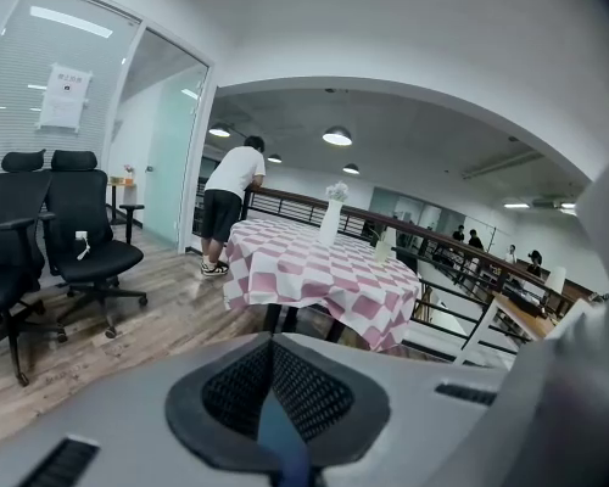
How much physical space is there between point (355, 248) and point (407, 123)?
4388 millimetres

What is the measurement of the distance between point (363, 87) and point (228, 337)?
2.375m

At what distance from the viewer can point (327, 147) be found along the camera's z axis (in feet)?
18.233

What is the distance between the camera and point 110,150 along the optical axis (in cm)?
239.2

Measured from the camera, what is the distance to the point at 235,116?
4.593 meters

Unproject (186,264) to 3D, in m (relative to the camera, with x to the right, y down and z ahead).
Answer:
(-1.325, 0.245, 1.811)

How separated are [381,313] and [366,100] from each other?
14.371 feet

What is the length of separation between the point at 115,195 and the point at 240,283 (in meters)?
3.419

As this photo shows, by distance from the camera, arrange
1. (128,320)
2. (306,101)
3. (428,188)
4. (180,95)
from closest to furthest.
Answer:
1. (128,320)
2. (180,95)
3. (306,101)
4. (428,188)

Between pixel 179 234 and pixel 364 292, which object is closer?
pixel 364 292

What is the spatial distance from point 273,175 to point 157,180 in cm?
458.1

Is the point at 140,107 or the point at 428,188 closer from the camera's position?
the point at 140,107

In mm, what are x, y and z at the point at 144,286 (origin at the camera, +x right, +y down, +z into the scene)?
(-1352, 376, 1187)

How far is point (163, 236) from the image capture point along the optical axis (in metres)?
2.035

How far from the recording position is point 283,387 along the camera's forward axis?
0.283ft

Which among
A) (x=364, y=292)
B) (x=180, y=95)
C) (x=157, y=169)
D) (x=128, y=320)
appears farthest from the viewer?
(x=157, y=169)

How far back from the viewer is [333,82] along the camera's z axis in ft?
4.745

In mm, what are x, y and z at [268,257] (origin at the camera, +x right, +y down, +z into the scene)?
(-118, 46, 596)

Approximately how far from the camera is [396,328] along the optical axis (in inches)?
27.33

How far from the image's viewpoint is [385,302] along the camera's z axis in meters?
0.560

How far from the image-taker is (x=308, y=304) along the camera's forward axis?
0.534 metres

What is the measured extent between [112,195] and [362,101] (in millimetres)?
5211

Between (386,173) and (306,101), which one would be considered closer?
(306,101)
